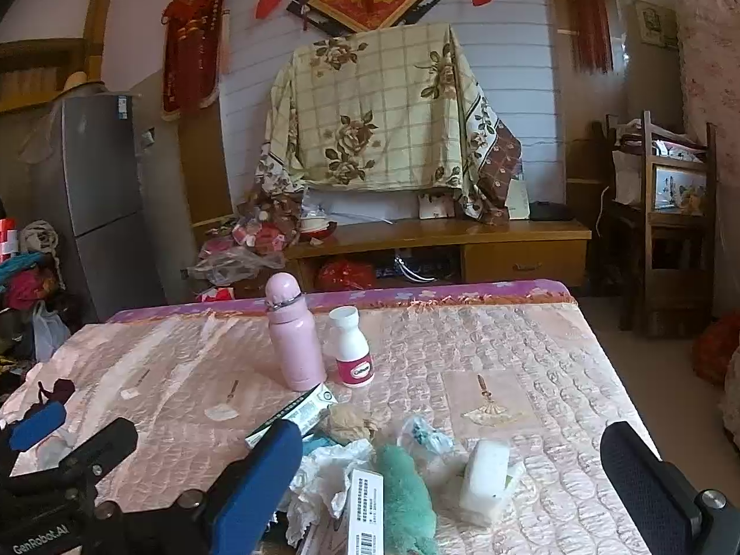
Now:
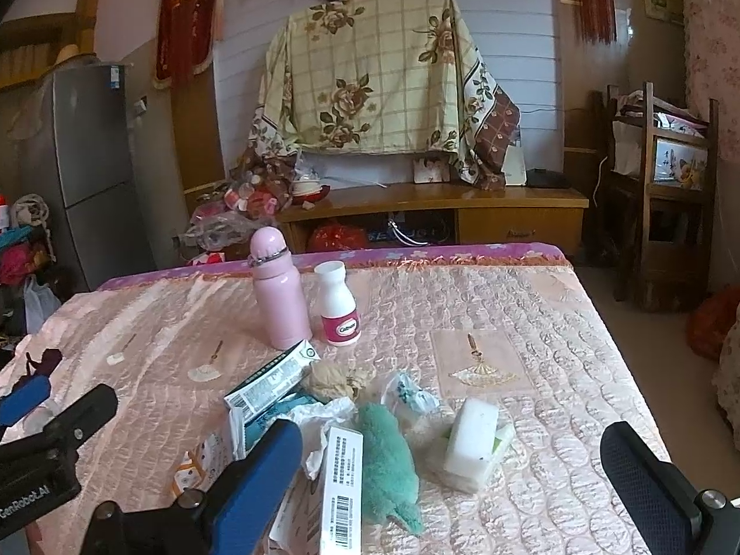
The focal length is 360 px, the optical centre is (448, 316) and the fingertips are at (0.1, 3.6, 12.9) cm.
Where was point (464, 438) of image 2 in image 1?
[478, 476]
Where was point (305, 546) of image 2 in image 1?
out of view
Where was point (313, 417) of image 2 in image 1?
[333, 459]
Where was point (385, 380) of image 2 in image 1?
[400, 421]
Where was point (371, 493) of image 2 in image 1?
[393, 530]
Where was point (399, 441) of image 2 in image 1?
[417, 480]
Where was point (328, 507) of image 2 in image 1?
[353, 543]
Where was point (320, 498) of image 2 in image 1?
[345, 535]
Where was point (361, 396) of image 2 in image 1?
[377, 437]
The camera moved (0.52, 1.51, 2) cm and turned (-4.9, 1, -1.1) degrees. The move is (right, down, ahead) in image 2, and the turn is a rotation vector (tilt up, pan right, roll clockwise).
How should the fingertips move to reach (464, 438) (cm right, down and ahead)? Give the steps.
Match in image 1: (478, 476)
Lens distortion: small
With the camera's turn undone = (478, 476) rotated by (4.9, -1, 1.1) degrees = (468, 441)
Shift in x = 468 - 464 = 4 px, too small to triangulate
Depth by eye ≈ 25.8 cm
Right of the camera ≈ 1.2 cm
Down from the camera ≈ 9.1 cm
Offset = (right, down, depth) - fingertips = (1.2, 9.1, 25.8) - (0.1, 3.6, 12.9) = (1.1, 5.5, 12.9) cm
Between the fingers? no
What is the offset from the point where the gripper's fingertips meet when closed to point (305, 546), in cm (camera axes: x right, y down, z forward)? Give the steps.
Match in image 1: out of view, so can't triangulate
Depth by eye ≈ 20.5 cm
Right of the camera ≈ -10.3 cm
Down from the camera ≈ 16.6 cm
Offset = (right, down, depth) - fingertips = (-10.3, 16.6, 20.5) - (0.1, 3.6, 12.9) = (-10.4, 13.0, 7.6) cm
Between the fingers? no
